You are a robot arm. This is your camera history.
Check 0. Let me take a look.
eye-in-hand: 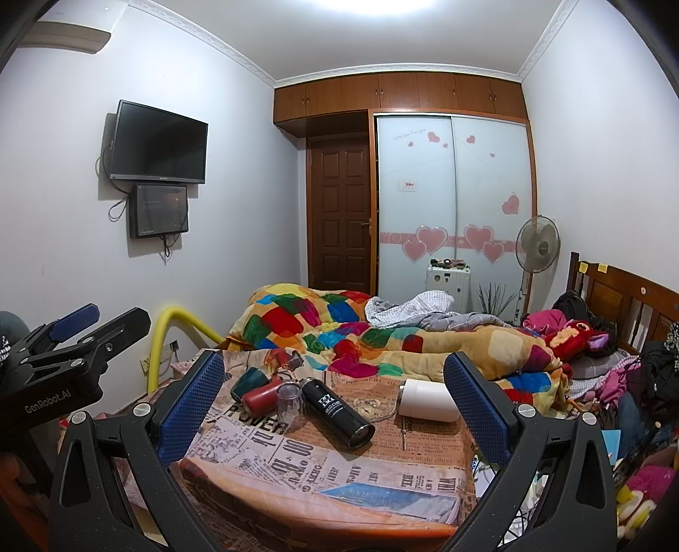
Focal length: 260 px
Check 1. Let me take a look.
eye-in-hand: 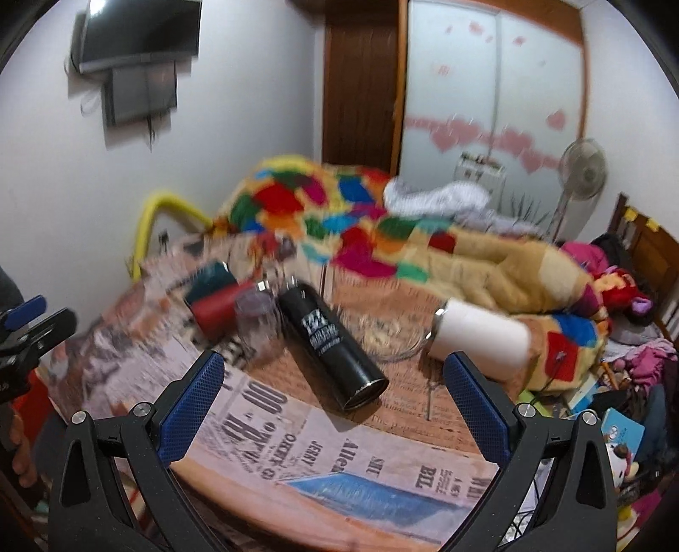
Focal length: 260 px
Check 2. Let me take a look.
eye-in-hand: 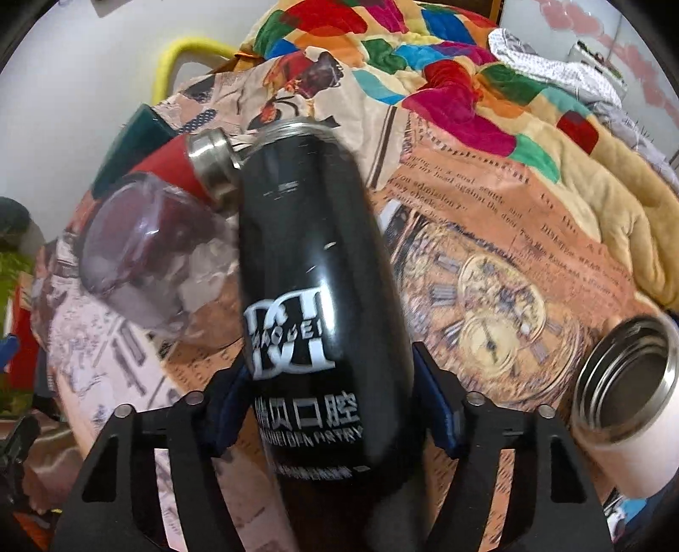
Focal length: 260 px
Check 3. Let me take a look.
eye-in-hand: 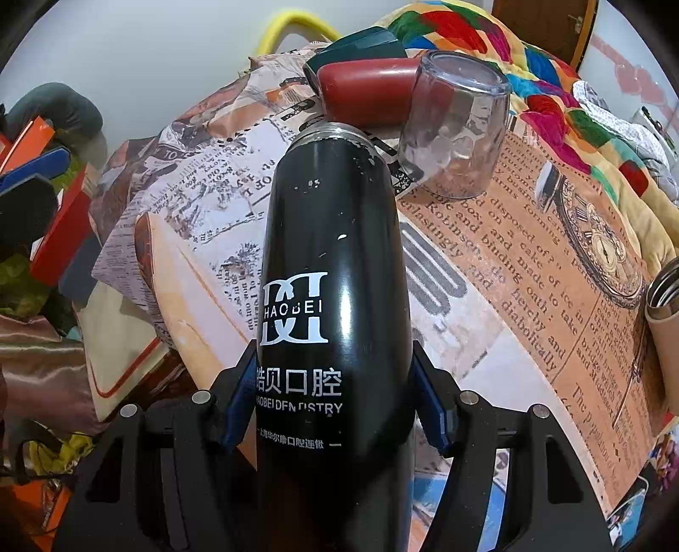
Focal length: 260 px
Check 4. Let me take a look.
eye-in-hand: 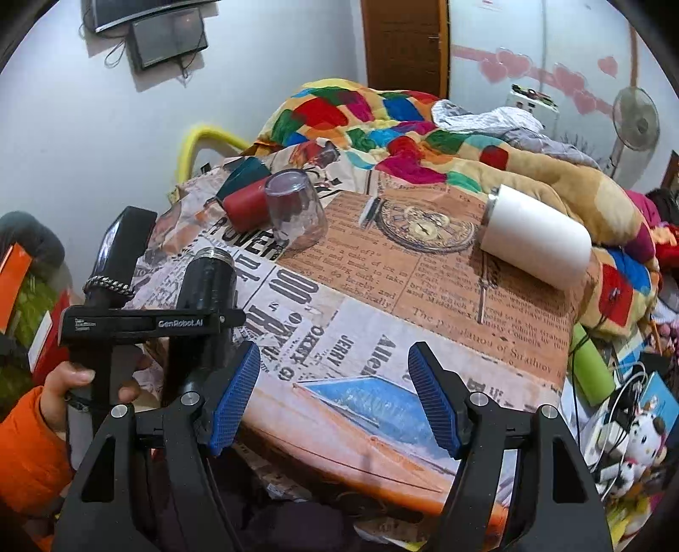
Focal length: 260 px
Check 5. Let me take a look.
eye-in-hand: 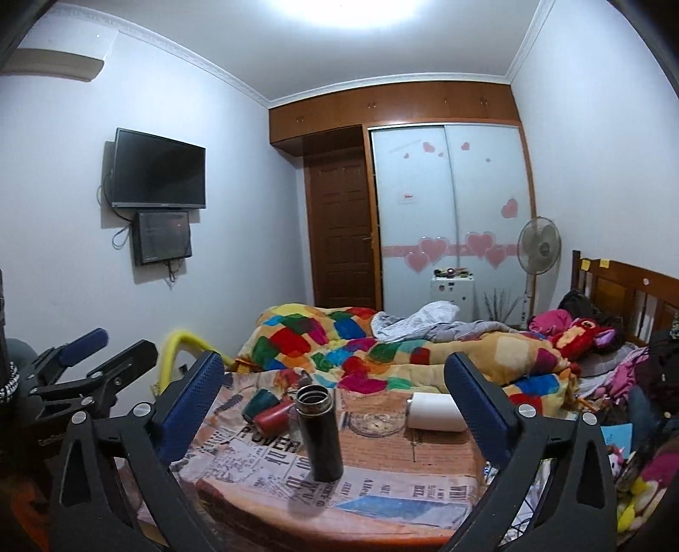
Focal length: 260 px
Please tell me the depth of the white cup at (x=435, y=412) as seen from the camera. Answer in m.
0.47 metres
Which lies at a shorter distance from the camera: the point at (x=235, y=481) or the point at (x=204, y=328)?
the point at (x=235, y=481)
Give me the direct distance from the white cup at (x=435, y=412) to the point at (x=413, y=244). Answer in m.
2.00 metres
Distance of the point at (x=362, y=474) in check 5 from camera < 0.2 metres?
no
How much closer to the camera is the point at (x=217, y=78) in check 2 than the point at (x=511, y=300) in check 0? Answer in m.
1.58 metres
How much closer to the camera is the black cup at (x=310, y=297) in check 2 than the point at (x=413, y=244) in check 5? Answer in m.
2.22 metres
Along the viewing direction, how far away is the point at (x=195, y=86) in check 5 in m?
1.38 metres
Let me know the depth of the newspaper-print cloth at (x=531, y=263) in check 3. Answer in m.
0.14 metres
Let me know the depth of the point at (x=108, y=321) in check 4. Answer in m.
0.12 metres
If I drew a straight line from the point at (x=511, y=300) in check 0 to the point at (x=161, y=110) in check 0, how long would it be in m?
3.06 metres
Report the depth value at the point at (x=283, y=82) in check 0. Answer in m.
2.21 metres
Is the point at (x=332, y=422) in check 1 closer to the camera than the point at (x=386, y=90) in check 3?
no
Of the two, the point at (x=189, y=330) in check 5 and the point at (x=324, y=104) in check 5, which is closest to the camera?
the point at (x=189, y=330) in check 5
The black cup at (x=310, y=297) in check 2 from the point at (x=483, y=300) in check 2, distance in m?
0.11 metres
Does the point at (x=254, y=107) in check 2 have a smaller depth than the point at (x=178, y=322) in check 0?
yes
